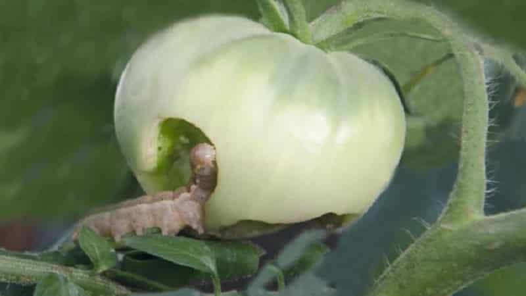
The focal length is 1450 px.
Please tell me how long the unripe tomato fruit seen at (259,120) is. Roughly is fine.
Approximately 57 mm

